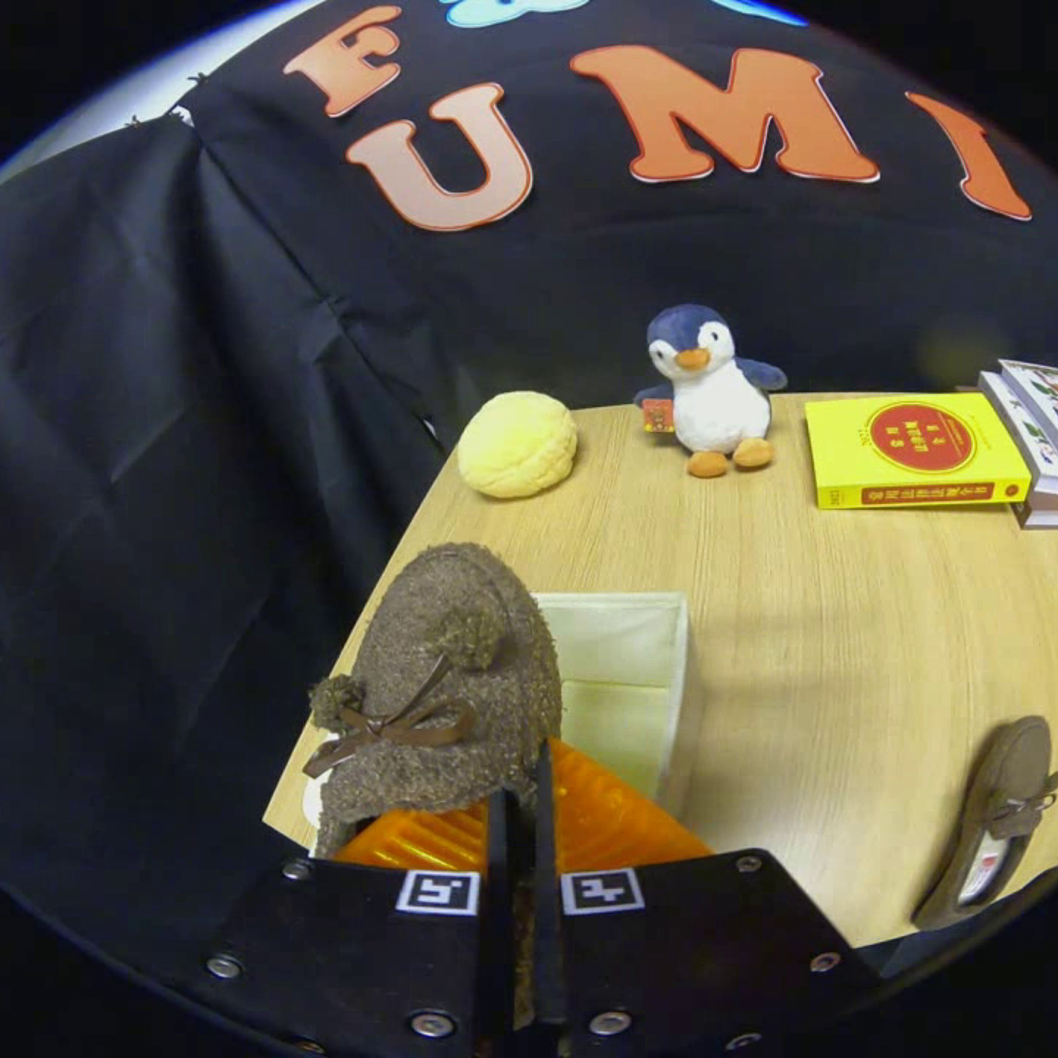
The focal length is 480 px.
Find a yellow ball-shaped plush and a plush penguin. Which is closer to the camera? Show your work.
Yellow ball-shaped plush: at (520, 435), depth ≈ 57.9 cm
Plush penguin: at (716, 387), depth ≈ 49.0 cm
Depths: 49.0 < 57.9
Closer to the camera: plush penguin
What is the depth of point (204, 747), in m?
0.657
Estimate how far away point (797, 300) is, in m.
0.530
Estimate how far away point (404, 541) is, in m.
0.693
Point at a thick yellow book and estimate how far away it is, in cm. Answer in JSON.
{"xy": [919, 450], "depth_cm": 38.1}
